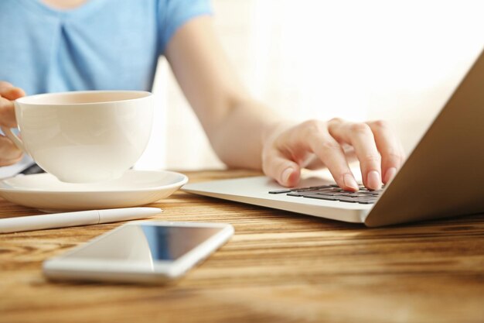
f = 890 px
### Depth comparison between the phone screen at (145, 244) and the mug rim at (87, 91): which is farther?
mug rim

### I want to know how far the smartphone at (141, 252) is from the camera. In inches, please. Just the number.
20.1

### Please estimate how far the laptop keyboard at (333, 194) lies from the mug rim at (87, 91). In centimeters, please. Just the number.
22.9

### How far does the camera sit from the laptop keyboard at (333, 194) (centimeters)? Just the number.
66.0

